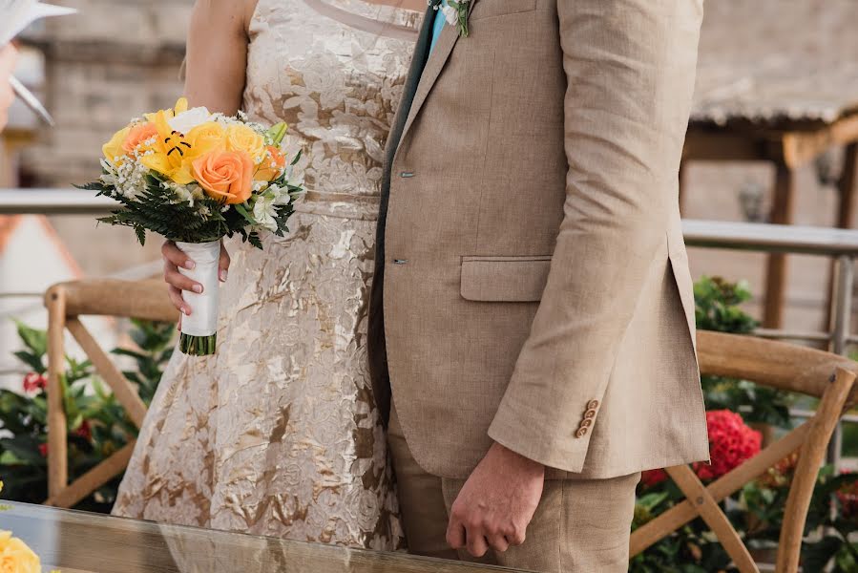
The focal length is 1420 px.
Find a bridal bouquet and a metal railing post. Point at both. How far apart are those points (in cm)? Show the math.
Bridal bouquet: at (198, 194), depth ~ 196.5 cm
Metal railing post: at (840, 337), depth ~ 285.0 cm
Offset in the image plane ~ 116.6 cm
Depth offset = 285.0 - 196.5 = 88.5 cm
Straight-line distance = sqrt(offset in the image plane**2 + depth offset**2) = sqrt(116.6**2 + 88.5**2) = 146.4 cm
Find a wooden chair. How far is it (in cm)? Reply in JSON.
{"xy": [112, 375], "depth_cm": 278.2}
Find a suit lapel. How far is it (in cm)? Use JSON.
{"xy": [411, 85], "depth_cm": 203.7}
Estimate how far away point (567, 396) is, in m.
1.915
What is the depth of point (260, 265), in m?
2.196
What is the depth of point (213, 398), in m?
2.267
